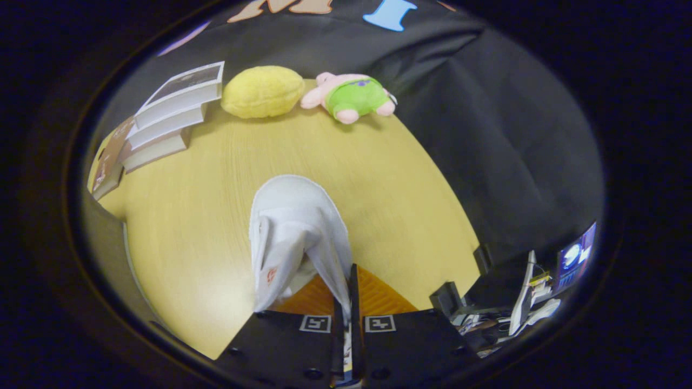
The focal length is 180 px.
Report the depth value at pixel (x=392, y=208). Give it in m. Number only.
0.293
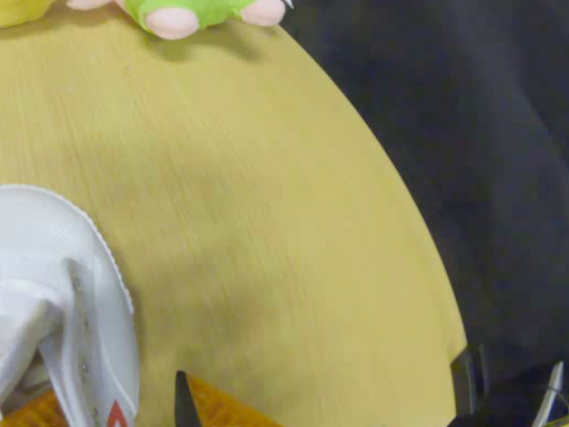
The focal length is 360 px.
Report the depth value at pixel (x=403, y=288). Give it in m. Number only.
0.317
